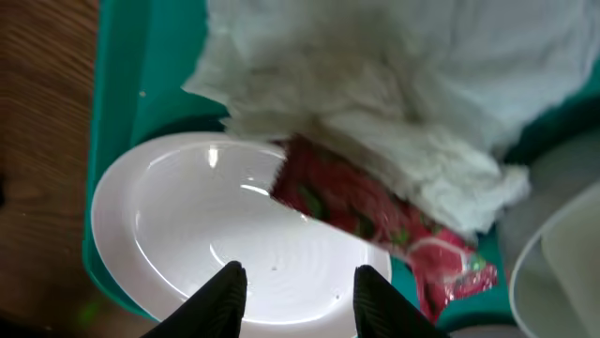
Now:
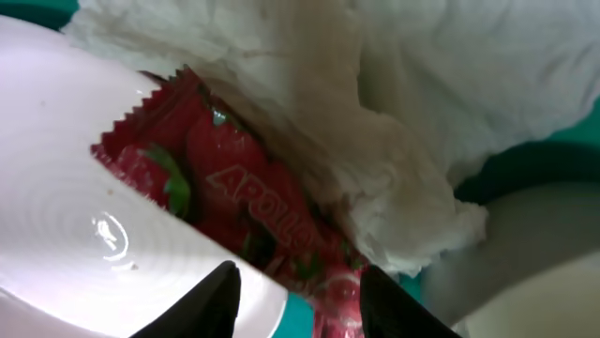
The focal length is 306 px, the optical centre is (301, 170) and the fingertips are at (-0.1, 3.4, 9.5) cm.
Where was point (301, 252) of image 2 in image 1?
[393, 227]
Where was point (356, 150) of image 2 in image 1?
[413, 151]
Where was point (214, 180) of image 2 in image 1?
[330, 194]
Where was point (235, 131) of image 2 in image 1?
[332, 160]
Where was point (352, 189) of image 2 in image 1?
[418, 178]
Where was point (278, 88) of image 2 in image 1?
[351, 128]
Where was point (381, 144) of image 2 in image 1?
[429, 144]
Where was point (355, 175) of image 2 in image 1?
[417, 168]
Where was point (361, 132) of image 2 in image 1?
[413, 139]
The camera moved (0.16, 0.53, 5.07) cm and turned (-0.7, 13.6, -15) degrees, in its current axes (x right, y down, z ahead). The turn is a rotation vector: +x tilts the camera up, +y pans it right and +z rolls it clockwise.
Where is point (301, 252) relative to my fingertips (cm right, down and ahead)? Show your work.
Match in image 1: (393, 227)
Lens distortion: small
Without the rotation = (393, 227) rotated by (0.7, -13.6, 15) degrees = (302, 233)
Shift in y = 233 - 252 = -19 px
Pixels from centre = 233 - 170 = 63 px
Depth = (focal length * move down - pixels from centre * move ahead) / shift = (306 * 0.53 - 63 * 5.07) / (-19) = (162.18 - 319.41) / (-19) = -157.23 / (-19) = 8.3 cm
Right of the camera = (x - centre x) * depth / focal length = (301 - 301) * 8.3 / 306 = 0.0 cm
Down from the camera = (y - centre y) * depth / focal length = (252 - 170) * 8.3 / 306 = 2.2 cm
From the fingertips = (right, down, depth) - fingertips = (0.0, 2.2, 8.3) - (-0.1, 3.4, 9.5) = (0.1, -1.2, -1.2) cm
Is that point where the fingertips would close? maybe
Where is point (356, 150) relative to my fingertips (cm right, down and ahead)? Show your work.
Match in image 1: (413, 151)
Lens distortion: small, but the parallax is too slight for a reliable depth
Depth by eye: about 8.8 cm
Right of the camera = (x - centre x) * depth / focal length = (356 - 301) * 8.8 / 306 = 1.6 cm
Down from the camera = (y - centre y) * depth / focal length = (150 - 170) * 8.8 / 306 = -0.6 cm
From the fingertips = (right, down, depth) - fingertips = (1.6, -0.6, 8.8) - (-0.1, 3.4, 9.5) = (1.7, -4.0, -0.7) cm
Is that point where the fingertips would close? no
